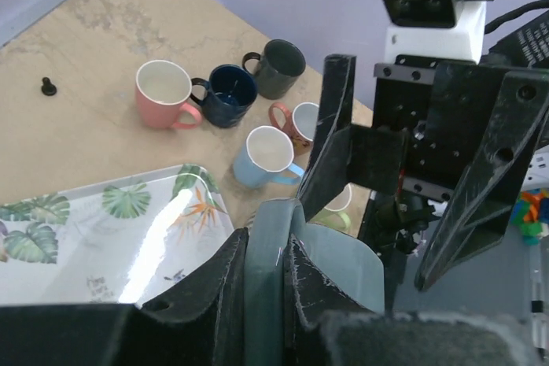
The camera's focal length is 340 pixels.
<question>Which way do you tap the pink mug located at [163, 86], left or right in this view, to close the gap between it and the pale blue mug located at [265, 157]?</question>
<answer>Right.</answer>
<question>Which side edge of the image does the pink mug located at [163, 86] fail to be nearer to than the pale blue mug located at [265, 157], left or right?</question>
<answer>Right.</answer>
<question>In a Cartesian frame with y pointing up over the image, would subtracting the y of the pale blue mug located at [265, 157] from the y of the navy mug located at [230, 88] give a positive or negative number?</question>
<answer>Positive.</answer>
